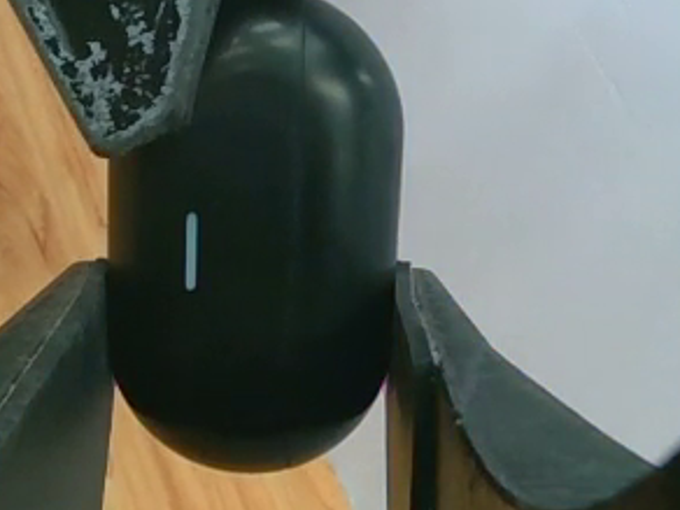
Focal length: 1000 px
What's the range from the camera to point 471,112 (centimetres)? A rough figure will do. 50 cm
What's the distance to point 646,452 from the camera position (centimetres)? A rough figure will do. 48 cm
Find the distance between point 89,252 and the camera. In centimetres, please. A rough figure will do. 50 cm
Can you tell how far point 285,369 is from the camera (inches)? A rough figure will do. 5 in
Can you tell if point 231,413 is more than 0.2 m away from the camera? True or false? False
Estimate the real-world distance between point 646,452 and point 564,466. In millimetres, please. 428 mm
